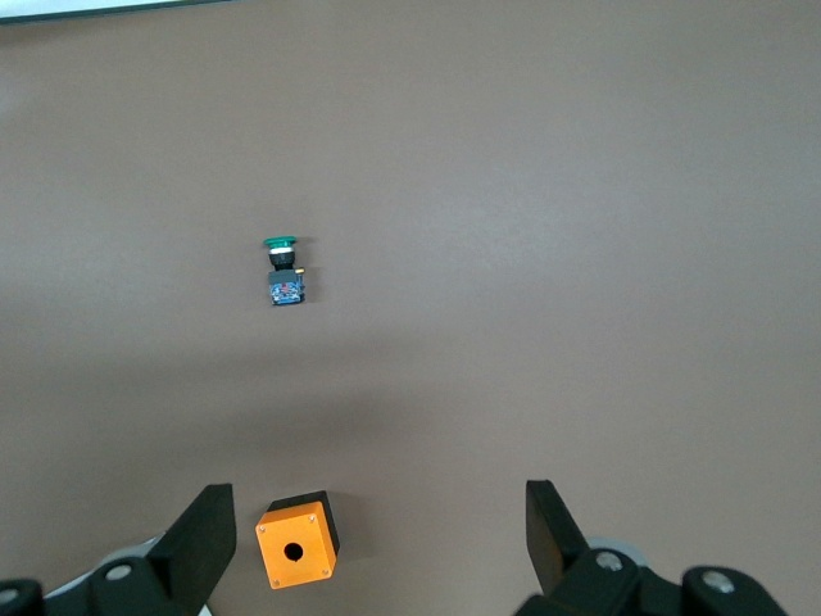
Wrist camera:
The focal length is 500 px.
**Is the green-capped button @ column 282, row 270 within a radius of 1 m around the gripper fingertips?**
yes

